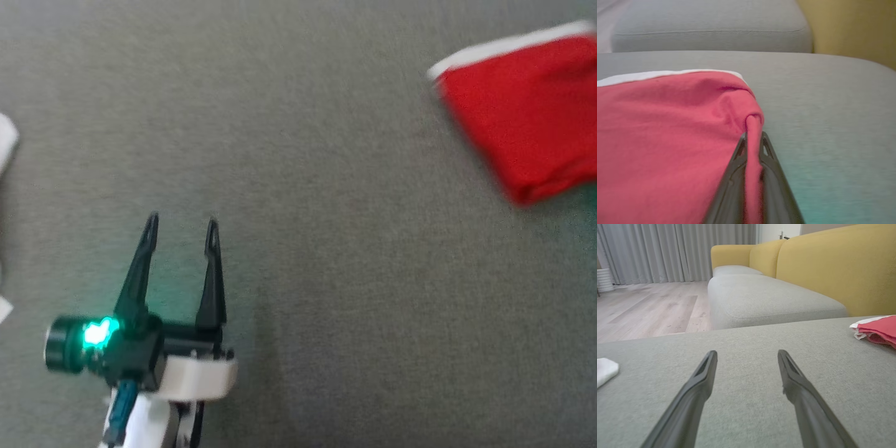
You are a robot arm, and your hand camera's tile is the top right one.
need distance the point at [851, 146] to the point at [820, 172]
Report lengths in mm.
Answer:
49mm
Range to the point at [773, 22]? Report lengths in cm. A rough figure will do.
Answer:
44cm
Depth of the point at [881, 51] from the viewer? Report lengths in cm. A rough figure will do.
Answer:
34cm
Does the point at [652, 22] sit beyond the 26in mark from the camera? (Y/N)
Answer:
N
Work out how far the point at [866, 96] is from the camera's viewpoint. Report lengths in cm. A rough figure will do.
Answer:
21cm
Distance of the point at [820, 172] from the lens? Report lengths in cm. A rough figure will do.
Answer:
13cm
